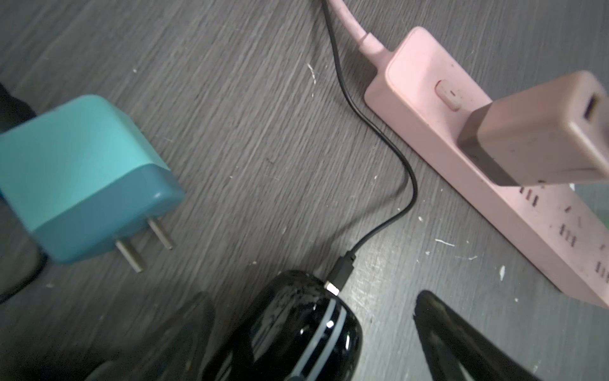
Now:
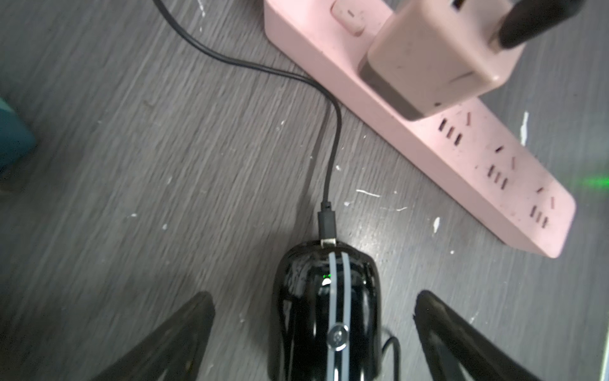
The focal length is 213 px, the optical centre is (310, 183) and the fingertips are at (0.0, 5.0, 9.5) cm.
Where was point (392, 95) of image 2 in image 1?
[491, 166]
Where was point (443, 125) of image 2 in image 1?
[523, 189]
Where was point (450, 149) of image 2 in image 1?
[529, 209]
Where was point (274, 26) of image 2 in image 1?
[381, 97]
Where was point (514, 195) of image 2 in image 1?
[581, 252]
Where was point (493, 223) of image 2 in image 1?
[556, 274]
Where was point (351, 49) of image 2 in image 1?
[450, 122]
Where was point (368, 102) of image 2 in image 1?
[460, 166]
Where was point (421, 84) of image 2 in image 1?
[530, 165]
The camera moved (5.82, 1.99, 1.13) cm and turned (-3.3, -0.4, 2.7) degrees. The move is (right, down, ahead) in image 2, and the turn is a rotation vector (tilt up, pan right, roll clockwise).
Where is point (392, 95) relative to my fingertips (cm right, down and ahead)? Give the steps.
Match in image 1: (491, 166)
Lens distortion: small
Corrected for the turn = (491, 166) rotated by (3.3, 0.4, -2.7) degrees = (494, 145)
Shift in x = 494 - 392 = 102 px
Pixels from centre = 494 - 310 = 184 px
Depth = (focal length * move right - pixels from centre * move ahead) / shift = (213 * 5.82 - 184 * 1.13) / 102 = (1239.66 - 207.92) / 102 = 1031.74 / 102 = 10.1 cm
Right of the camera ~ 3.9 cm
Down from the camera ~ -3.9 cm
From the fingertips = (right, down, depth) - fingertips = (3.9, -3.9, 10.1) - (0.0, 5.0, 9.5) = (3.9, -8.9, 0.6) cm
Between the fingers? no
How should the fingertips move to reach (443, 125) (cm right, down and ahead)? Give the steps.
Match in image 1: (523, 189)
Lens distortion: small
Corrected for the turn = (523, 189) rotated by (3.3, 0.4, -2.7) degrees = (526, 167)
Shift in x = 526 - 443 = 83 px
Pixels from centre = 526 - 310 = 216 px
Depth = (focal length * move right - pixels from centre * move ahead) / shift = (213 * 5.82 - 216 * 1.13) / 83 = (1239.66 - 244.08) / 83 = 995.58 / 83 = 12.0 cm
Right of the camera ~ 7.5 cm
Down from the camera ~ -3.0 cm
From the fingertips = (right, down, depth) - fingertips = (7.5, -3.0, 12.0) - (0.0, 5.0, 9.5) = (7.5, -8.0, 2.5) cm
Between the fingers? no
